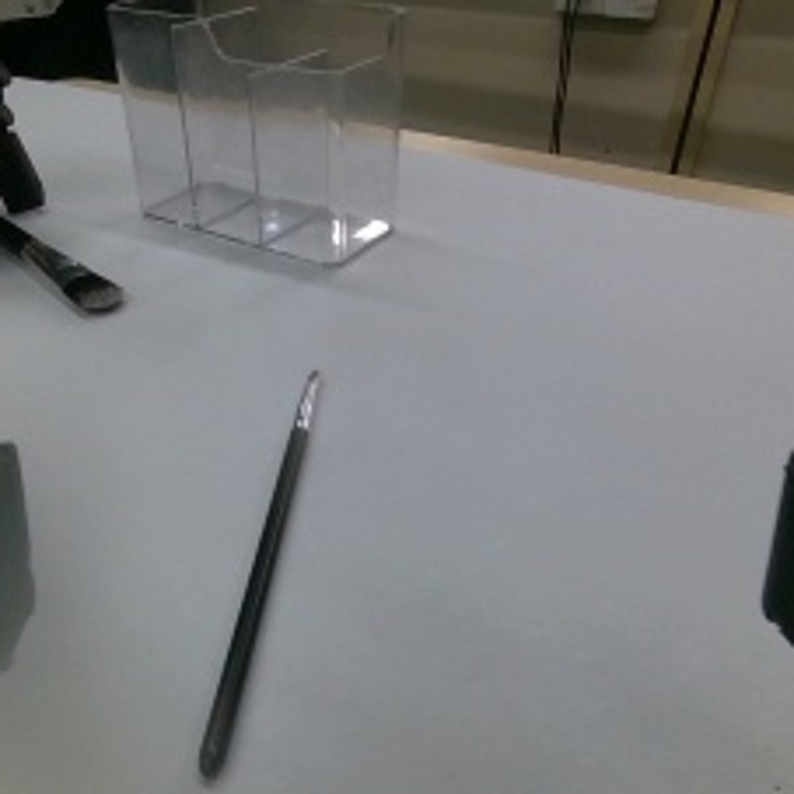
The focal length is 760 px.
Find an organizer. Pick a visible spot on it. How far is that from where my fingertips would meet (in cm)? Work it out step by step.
Where the fingertips would meet: at (387, 476), depth ≈ 11.2 cm
Organizer: at (260, 82), depth ≈ 31.3 cm
Forward = object depth - fingertip depth = 31.3 - 11.2 = 20.1 cm
Right of the fingertips ≈ -3.6 cm
Down from the fingertips ≈ -14.8 cm
Straight-line distance = √(forward² + right² + down²) = √(20.1² + (-3.6)² + (-14.8)²) = 25.2 cm
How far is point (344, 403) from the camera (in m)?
0.265
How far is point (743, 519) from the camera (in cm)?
21.7
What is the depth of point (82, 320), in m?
0.313
